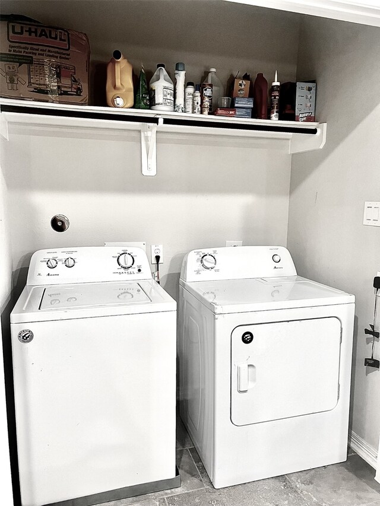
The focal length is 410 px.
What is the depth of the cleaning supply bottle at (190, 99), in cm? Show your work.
Edges: (190, 81), (188, 113)
Actual span ≈ 16.6 cm
Span in pixels = √((190 - 188)² + (113 - 81)²) = 32 px
Depth = focal length · actual span / span in pixels = 410 · 16.6 / 32 = 212.7 cm
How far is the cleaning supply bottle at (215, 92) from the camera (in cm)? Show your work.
Edges: (210, 68), (213, 111)
Actual span ≈ 24.9 cm
Span in pixels = √((213 - 210)² + (111 - 68)²) = 43 px
Depth = focal length · actual span / span in pixels = 410 · 24.9 / 43 = 237.4 cm
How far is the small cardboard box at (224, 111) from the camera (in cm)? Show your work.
Edges: (214, 111), (235, 112)
Actual span ≈ 11.3 cm
Span in pixels = √((235 - 214)² + (112 - 111)²) = 21 px
Depth = focal length · actual span / span in pixels = 410 · 11.3 / 21 = 220.6 cm
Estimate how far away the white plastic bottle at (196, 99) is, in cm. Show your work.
Edges: (196, 84), (196, 114)
Actual span ≈ 15.7 cm
Span in pixels = 114 - 84 = 30 px
Depth = focal length · actual span / span in pixels = 410 · 15.7 / 30 = 214.6 cm
